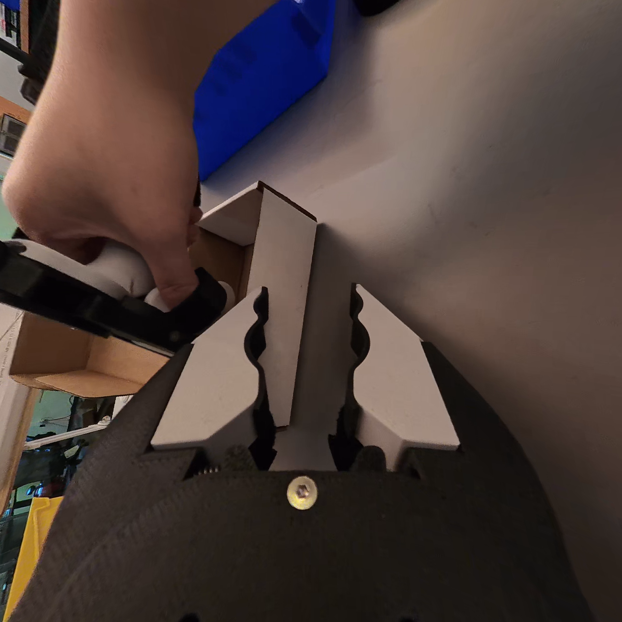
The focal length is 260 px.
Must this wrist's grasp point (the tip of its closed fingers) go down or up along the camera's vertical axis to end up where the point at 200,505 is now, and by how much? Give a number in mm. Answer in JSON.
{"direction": "down", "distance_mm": 51}

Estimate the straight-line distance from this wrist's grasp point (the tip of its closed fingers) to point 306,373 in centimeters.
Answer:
6.4

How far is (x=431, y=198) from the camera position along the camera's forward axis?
0.466ft

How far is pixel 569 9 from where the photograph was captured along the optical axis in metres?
0.11

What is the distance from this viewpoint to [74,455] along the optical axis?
404.2cm

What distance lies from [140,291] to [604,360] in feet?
0.64

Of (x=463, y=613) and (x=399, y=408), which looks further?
(x=399, y=408)

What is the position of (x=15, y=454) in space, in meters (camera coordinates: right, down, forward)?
(-0.336, 0.163, 0.296)

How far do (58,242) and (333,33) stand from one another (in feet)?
0.93

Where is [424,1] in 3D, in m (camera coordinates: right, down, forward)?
(0.074, -0.203, 0.171)

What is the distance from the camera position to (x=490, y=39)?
135mm

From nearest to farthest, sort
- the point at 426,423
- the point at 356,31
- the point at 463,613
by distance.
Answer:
the point at 463,613
the point at 426,423
the point at 356,31

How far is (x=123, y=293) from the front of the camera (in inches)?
4.49

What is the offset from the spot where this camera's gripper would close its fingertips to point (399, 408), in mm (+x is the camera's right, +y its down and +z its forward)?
(24, 40, -83)

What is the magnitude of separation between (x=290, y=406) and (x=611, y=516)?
0.482 feet

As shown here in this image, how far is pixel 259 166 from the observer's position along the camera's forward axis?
0.28m

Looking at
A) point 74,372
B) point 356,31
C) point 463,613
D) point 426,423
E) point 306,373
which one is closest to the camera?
point 463,613

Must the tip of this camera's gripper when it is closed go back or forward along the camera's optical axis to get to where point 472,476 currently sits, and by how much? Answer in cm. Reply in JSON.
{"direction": "back", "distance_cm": 9.7}

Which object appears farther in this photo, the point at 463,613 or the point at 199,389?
the point at 199,389

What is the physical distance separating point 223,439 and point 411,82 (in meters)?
0.22

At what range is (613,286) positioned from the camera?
0.296ft

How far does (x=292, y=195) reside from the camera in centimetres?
23.3

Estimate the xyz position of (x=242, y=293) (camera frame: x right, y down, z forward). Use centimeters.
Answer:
(-6.7, -1.7, 25.4)

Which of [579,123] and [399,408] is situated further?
[579,123]

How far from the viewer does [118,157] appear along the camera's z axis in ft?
0.33

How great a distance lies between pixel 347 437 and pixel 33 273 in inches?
6.12

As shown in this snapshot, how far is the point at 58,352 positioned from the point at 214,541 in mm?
287
